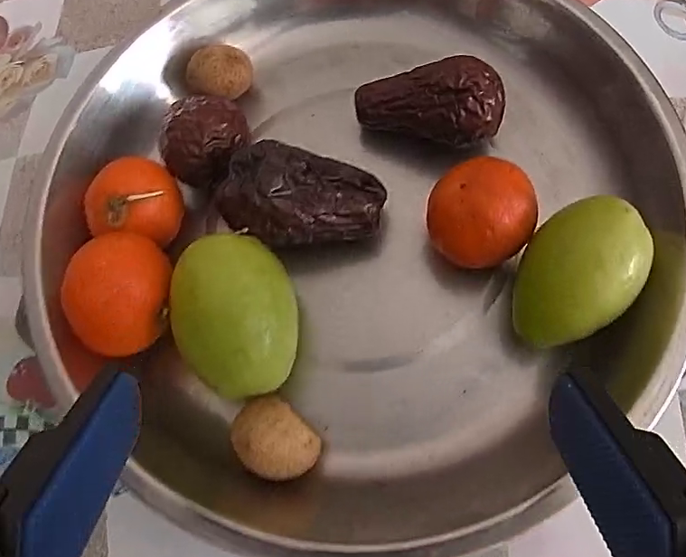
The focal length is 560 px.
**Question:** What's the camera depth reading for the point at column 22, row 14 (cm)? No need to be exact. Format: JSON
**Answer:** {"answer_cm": 26}

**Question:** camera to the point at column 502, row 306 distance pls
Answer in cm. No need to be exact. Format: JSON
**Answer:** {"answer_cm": 18}

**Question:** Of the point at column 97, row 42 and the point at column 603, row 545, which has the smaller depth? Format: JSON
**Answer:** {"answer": "point at column 603, row 545"}

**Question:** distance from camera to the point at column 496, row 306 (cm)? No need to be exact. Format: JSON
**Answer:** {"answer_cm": 18}

